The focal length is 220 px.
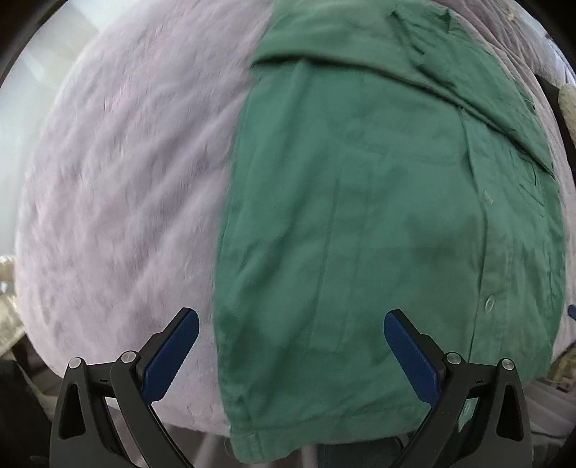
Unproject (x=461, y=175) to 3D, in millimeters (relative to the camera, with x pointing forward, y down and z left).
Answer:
(161, -68, -168)

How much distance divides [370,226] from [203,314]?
5.37 inches

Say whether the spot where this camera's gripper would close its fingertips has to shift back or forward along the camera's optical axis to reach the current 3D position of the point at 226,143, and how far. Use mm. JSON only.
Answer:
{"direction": "forward", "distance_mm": 28}

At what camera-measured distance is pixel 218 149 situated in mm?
159

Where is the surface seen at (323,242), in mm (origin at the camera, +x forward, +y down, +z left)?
(147, -2, -23)

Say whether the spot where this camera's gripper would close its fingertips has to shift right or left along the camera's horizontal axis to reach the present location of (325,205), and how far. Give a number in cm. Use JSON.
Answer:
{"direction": "right", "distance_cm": 2.6}

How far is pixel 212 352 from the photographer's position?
0.479 feet

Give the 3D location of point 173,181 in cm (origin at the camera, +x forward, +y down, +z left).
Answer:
(15.9, -5.2, 9.4)

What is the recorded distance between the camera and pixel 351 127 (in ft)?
0.508

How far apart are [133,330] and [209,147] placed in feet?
0.555

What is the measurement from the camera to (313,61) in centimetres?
15.0

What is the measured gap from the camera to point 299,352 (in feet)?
0.455

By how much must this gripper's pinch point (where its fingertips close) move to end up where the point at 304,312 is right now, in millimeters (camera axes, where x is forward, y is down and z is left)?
(12, 9, -11)

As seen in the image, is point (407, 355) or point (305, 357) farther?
point (305, 357)

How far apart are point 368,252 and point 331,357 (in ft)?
0.255

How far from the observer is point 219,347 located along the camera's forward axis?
0.136 metres

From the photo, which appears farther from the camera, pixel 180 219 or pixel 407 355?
pixel 180 219

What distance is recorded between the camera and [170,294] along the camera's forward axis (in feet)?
0.501

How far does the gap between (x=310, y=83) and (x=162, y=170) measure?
0.144 m

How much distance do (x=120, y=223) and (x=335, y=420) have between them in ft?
0.799

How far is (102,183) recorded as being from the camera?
0.157 meters

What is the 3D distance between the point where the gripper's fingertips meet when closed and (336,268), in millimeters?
40

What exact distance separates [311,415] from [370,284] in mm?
109

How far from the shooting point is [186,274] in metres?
0.154
